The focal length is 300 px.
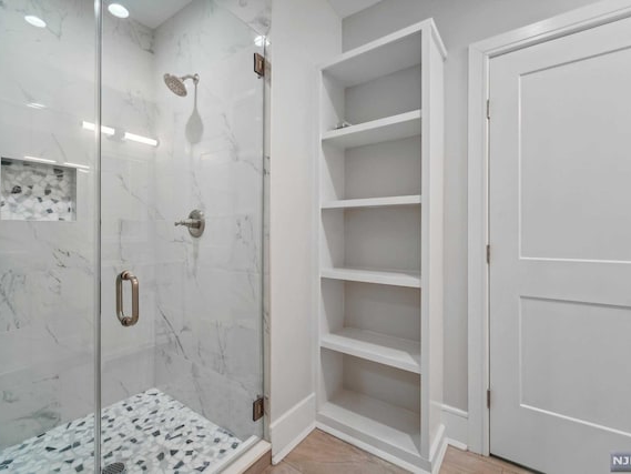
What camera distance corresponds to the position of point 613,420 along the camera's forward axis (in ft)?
4.33

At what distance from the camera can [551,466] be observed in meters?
1.43

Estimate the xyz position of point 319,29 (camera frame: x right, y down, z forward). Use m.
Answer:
(0.03, -1.27, 1.85)

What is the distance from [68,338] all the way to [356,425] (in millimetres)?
1598

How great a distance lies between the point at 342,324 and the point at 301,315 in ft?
1.39

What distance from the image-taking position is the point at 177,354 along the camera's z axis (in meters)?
1.65

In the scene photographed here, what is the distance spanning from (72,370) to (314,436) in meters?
1.33

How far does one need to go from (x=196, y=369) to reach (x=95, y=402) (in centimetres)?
46

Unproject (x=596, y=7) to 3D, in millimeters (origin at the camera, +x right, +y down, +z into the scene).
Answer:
(1202, -985, 1323)

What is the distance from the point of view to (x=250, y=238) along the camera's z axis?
61.8 inches

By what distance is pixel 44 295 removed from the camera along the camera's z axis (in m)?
1.49

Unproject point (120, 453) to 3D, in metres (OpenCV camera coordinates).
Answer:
(-0.90, 0.99, 1.35)

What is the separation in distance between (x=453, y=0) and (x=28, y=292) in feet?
8.81

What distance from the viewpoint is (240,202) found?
1.58m

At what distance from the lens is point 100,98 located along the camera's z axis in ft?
4.52

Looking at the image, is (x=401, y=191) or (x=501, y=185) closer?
(x=501, y=185)

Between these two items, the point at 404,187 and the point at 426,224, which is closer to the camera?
the point at 426,224

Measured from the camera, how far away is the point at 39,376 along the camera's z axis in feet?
4.82

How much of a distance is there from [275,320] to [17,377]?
4.17 feet

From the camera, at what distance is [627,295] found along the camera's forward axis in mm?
1292

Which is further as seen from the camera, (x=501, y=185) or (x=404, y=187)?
(x=404, y=187)
